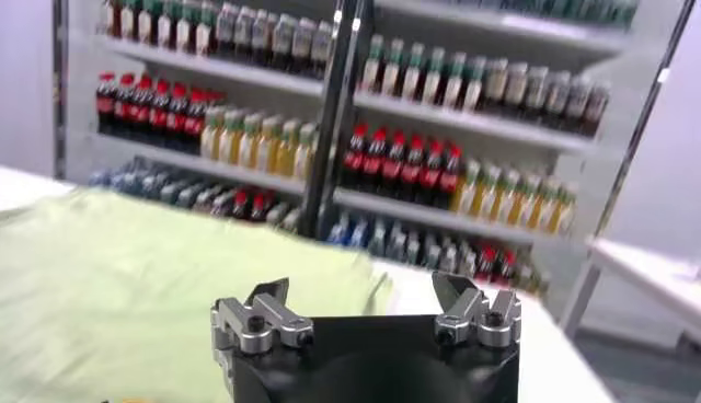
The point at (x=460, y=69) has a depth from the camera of 107 centimetres.
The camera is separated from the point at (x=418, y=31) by 119 centimetres.
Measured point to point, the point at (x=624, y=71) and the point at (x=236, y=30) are 127 centimetres apart.
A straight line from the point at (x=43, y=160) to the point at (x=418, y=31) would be 194 centimetres long.
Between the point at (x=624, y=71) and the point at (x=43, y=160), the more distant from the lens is the point at (x=43, y=160).
